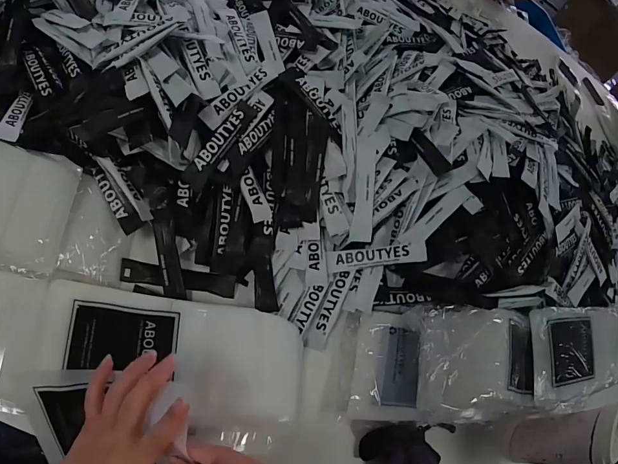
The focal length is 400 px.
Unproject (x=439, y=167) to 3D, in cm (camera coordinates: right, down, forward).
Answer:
(16.0, -7.2, 45.6)

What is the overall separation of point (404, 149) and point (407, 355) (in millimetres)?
242

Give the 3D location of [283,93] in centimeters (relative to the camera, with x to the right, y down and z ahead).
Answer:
(-2.5, -16.1, 44.5)

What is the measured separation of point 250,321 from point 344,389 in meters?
0.15

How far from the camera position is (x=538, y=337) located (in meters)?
0.43

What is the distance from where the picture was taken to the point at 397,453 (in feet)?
1.28

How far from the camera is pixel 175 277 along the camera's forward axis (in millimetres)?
381

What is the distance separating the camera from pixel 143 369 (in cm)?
25.1

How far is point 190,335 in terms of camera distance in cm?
34.1

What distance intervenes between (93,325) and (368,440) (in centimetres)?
31.9

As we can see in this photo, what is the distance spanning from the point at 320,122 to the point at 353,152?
5.1 cm

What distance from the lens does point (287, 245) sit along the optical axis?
0.43 m

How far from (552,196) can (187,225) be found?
494 mm

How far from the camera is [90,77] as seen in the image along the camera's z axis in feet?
1.12

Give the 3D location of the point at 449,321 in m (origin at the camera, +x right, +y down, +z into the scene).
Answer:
(0.161, 0.098, 0.417)

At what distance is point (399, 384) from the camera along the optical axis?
0.40 m

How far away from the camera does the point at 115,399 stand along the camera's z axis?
0.24m

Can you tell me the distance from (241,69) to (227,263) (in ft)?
0.71
